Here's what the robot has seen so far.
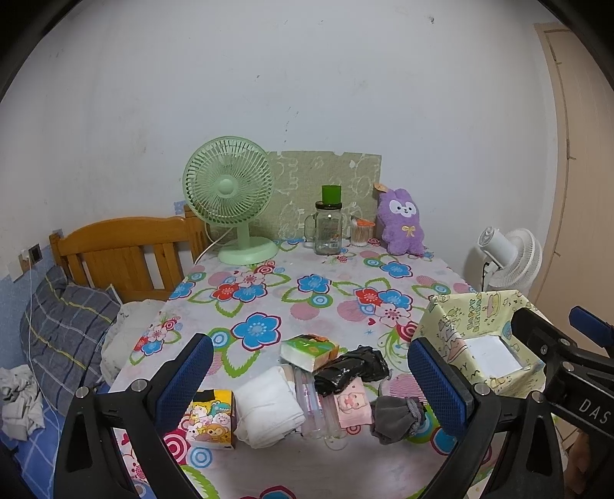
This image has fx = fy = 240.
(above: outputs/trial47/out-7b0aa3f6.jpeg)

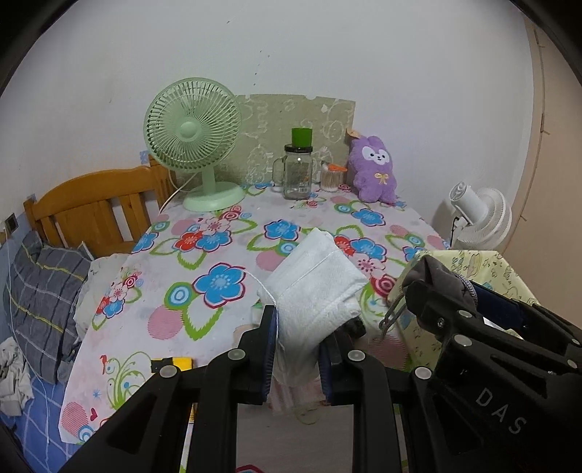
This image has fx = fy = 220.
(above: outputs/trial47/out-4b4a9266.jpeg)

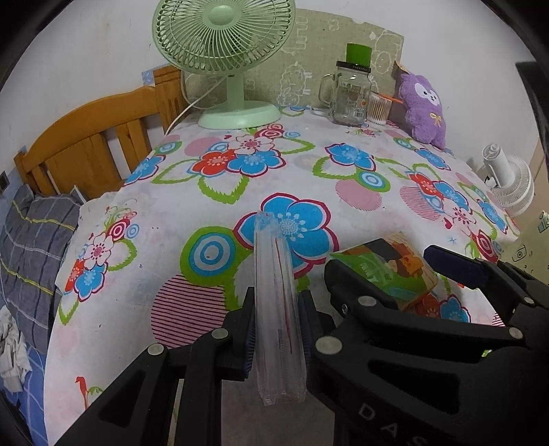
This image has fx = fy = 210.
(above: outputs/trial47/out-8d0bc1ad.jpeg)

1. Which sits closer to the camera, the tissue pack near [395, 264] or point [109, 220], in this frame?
tissue pack near [395, 264]
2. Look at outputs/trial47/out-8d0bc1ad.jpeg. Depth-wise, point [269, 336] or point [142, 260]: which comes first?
point [269, 336]
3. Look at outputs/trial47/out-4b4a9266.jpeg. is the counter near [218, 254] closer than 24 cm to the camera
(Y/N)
N
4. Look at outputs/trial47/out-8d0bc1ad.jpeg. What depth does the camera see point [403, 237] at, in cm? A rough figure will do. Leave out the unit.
14
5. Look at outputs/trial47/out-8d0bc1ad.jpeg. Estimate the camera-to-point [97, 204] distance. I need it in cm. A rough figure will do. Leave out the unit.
33
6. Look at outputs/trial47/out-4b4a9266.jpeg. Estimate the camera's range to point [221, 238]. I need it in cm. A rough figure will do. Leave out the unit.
42
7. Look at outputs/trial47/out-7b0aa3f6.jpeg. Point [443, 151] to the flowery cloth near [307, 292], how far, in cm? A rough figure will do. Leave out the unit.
68
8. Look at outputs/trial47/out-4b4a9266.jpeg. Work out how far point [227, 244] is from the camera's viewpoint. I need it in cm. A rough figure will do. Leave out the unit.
41
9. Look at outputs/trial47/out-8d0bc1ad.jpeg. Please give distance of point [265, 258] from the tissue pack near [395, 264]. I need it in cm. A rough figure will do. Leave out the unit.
8
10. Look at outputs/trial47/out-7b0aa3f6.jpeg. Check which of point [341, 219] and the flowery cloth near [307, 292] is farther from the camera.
point [341, 219]
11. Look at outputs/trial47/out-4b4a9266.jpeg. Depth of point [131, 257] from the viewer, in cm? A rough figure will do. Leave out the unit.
36
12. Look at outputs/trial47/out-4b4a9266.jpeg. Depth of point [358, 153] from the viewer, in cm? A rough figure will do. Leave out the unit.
58
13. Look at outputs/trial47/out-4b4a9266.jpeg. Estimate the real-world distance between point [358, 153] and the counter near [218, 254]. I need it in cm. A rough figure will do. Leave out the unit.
47
